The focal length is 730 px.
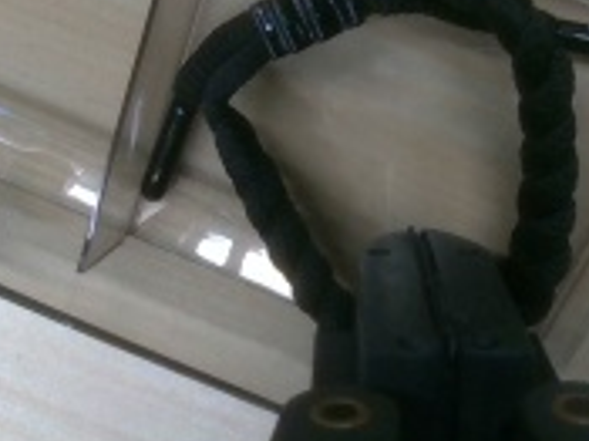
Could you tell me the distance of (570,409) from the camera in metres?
0.07

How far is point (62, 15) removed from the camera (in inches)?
4.69

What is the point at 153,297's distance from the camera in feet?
0.43

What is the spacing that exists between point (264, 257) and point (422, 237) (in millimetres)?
27

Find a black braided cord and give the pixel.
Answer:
(546, 126)

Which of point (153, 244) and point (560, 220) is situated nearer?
point (560, 220)

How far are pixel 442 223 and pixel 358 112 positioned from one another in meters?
0.02

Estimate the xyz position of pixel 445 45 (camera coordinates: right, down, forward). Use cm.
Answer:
(2.3, -2.7, 11.0)

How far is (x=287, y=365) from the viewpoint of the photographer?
13.1 centimetres

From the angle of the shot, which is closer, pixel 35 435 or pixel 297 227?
pixel 297 227

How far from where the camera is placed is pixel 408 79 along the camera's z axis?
0.11m

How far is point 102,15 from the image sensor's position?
118 millimetres

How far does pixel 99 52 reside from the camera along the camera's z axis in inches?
4.72

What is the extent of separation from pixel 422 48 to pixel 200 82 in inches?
1.35

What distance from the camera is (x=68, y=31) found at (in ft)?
0.39

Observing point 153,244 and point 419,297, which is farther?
point 153,244

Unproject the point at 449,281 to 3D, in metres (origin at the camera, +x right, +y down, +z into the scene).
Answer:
(0.019, 0.007, 0.088)
